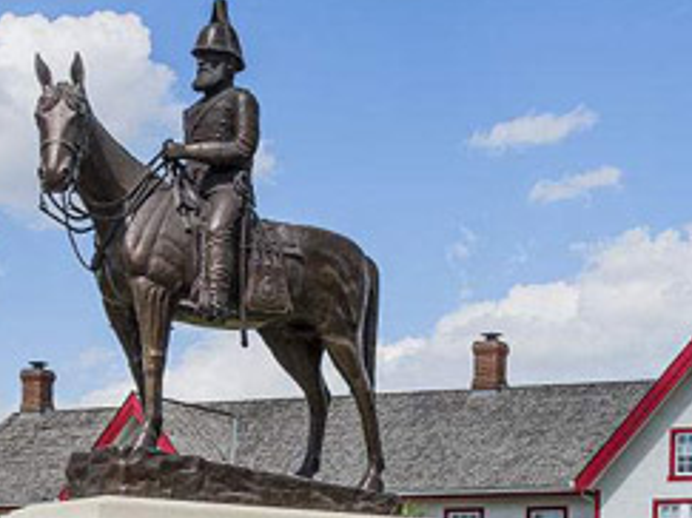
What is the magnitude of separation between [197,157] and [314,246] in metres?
1.47

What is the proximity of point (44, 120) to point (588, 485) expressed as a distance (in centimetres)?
2558

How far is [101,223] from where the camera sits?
1437cm

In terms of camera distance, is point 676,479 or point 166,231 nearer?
point 166,231

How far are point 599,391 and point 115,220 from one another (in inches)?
1119

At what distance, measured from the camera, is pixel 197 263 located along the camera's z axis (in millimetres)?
14474

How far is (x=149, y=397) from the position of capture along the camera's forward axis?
14182 millimetres

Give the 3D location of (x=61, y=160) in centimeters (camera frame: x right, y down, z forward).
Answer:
(-238, -81, 1360)

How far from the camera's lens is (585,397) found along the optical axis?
41.1 metres

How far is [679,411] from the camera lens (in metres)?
36.7

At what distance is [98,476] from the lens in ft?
44.8

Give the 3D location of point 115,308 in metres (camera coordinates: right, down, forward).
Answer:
(-2.13, 0.47, 14.88)

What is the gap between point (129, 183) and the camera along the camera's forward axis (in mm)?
14399

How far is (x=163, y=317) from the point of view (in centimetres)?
1428

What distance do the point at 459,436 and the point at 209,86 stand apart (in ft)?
88.5

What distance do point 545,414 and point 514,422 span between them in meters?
0.84

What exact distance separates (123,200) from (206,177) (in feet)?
2.80

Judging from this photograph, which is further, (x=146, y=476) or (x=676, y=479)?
(x=676, y=479)

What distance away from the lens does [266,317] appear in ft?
49.1

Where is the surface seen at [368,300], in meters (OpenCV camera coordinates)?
(0.23, 0.42, 15.95)
